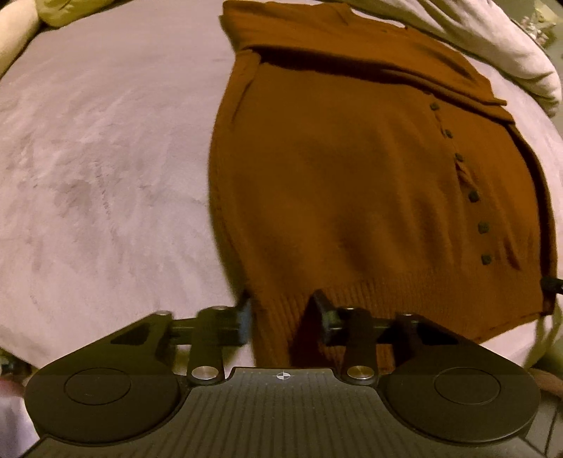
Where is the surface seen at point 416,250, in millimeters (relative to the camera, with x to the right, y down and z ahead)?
(93, 13, 162)

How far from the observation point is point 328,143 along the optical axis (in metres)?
0.177

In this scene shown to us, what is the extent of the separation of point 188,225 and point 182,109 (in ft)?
0.366

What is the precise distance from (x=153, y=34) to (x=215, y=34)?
0.300ft

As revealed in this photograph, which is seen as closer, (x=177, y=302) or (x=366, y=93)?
(x=177, y=302)

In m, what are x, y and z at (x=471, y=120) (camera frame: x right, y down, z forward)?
(0.238, -0.140, 0.239)

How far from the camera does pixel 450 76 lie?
25.9cm

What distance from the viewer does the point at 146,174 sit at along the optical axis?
0.169m

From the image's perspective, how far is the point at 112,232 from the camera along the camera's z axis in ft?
0.502

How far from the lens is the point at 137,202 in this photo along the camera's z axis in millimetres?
162

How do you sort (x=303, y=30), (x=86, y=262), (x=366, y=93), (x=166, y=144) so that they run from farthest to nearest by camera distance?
(x=303, y=30)
(x=366, y=93)
(x=166, y=144)
(x=86, y=262)

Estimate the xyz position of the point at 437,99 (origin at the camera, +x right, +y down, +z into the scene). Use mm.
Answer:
(184, -156, 238)

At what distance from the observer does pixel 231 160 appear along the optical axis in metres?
0.164

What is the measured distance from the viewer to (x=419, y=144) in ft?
0.650

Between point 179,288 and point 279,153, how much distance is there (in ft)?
0.359

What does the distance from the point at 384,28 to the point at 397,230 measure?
38.1cm

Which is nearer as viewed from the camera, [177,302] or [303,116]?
[177,302]

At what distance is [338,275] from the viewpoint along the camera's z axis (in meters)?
0.152

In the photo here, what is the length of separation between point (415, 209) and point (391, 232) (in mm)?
31

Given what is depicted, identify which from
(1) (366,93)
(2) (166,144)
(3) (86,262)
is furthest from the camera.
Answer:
(1) (366,93)

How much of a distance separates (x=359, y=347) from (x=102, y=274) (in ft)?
0.534

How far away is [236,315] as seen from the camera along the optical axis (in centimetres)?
9.8
